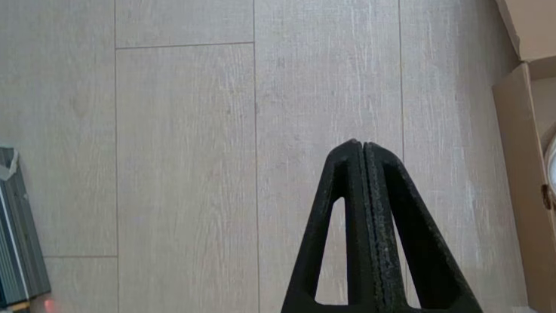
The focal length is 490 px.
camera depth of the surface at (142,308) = 70.8 cm
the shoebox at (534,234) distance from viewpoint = 56.8 cm
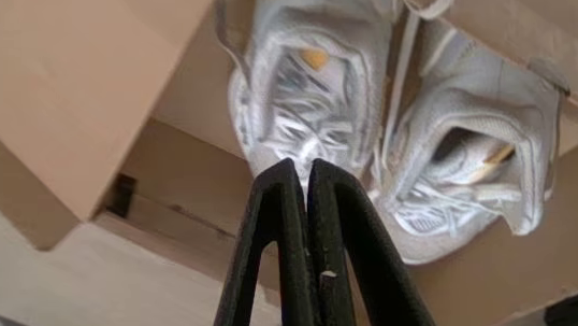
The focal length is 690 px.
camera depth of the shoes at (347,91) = 42.2 cm
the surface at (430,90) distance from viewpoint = 41.7 cm
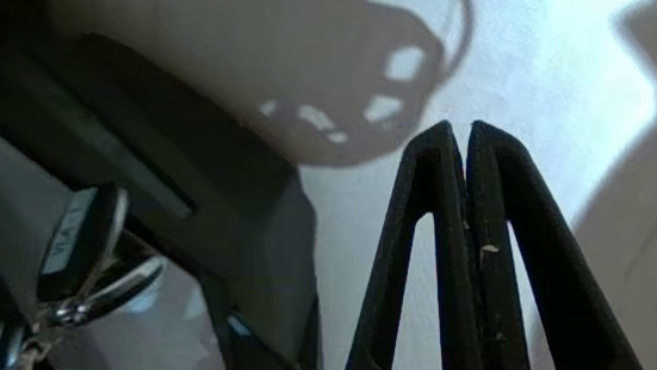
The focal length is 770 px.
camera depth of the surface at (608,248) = 64.7 cm
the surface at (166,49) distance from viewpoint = 60.5 cm
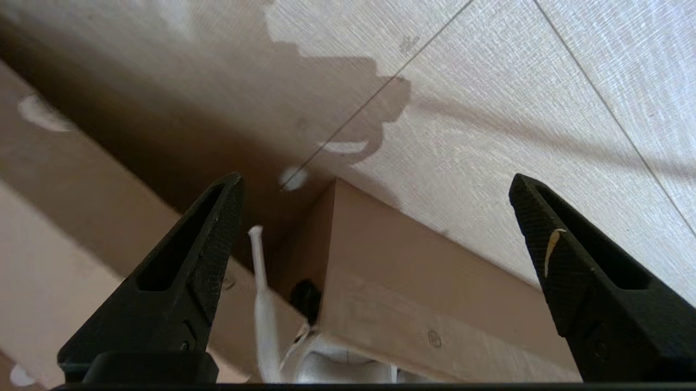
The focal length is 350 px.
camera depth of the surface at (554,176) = 29.8 cm
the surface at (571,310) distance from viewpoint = 8.8 cm
